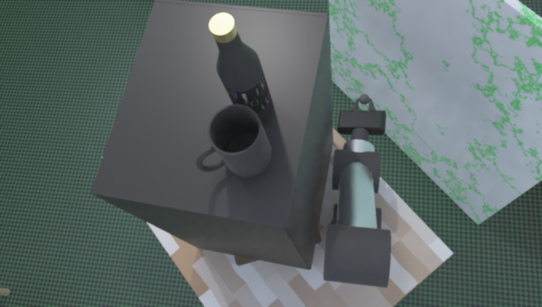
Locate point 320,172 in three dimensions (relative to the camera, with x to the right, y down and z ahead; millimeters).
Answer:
(117, 44, 1106)

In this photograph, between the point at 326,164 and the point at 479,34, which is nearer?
the point at 479,34

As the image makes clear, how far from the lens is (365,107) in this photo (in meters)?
2.07

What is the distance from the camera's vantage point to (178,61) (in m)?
0.81

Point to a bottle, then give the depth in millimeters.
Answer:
[240,68], 607 millimeters

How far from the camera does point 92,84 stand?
2.39 metres

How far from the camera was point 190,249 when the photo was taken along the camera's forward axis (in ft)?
4.33

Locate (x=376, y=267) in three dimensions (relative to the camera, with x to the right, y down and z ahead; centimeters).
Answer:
(18.3, 19.8, 81.4)

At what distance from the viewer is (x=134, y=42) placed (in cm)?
244.0

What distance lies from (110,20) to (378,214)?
78.07 inches

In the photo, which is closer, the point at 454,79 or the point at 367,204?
the point at 367,204

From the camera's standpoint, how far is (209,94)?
2.574 ft

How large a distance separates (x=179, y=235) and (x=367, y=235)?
1.495ft

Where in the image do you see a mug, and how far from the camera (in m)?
(235, 137), 0.747 m

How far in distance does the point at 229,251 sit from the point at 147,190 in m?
0.53

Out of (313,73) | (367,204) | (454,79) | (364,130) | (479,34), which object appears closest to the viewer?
(313,73)

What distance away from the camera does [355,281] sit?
84.1cm

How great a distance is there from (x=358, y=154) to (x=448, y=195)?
96.3 cm

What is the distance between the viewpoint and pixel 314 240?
121.3 cm
